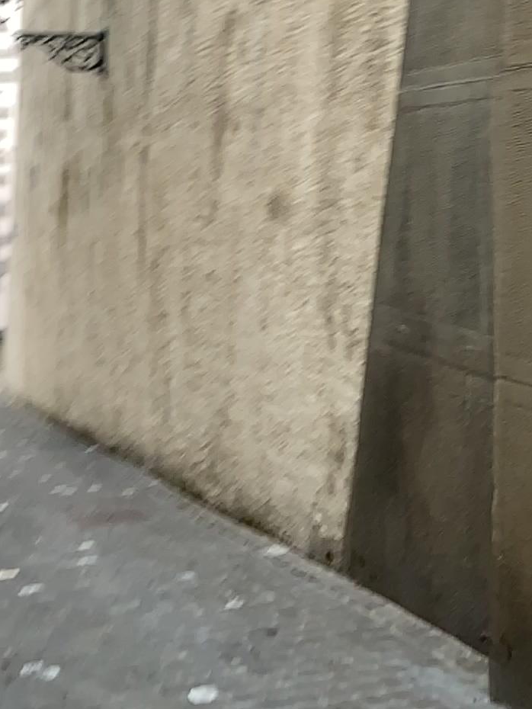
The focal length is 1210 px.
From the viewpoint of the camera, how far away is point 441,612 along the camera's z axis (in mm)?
4341

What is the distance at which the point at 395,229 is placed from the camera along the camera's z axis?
455 cm

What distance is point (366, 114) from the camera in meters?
4.81

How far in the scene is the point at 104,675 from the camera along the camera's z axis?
4344 mm

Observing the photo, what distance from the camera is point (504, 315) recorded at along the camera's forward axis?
348 centimetres

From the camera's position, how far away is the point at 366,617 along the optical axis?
15.7 feet

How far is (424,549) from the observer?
4.46 meters
